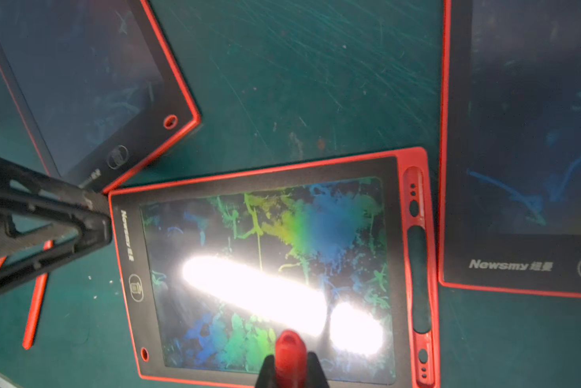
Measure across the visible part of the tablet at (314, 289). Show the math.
True size ≈ 23.0 cm
Edges: (127, 311), (435, 276)
Size in the image = √((435 − 127)² + (311 − 276)²) = 310 px
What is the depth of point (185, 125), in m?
0.184
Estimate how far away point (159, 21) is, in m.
0.182
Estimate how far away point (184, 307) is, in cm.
20.4
